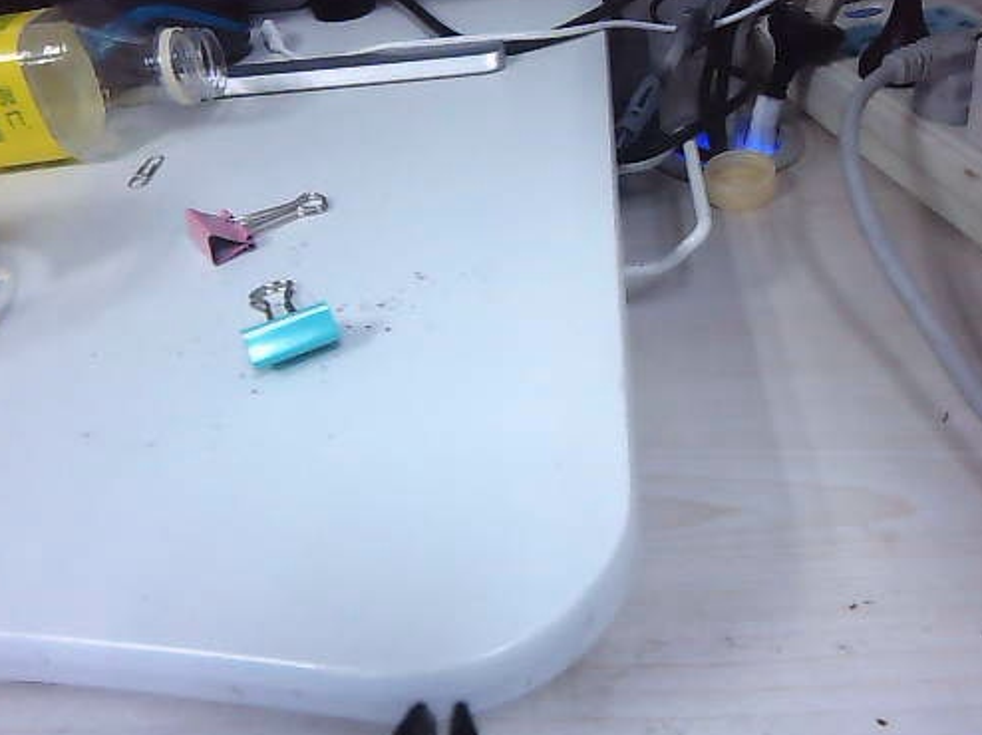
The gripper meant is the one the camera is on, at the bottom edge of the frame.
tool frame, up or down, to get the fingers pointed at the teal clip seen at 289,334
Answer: Down.
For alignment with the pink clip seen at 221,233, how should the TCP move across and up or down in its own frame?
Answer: Left by 0.104 meters and down by 0.045 meters.
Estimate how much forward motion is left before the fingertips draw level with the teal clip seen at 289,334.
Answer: 0.162 meters.
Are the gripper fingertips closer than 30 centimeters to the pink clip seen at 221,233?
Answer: Yep.
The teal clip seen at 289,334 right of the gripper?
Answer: Nope.
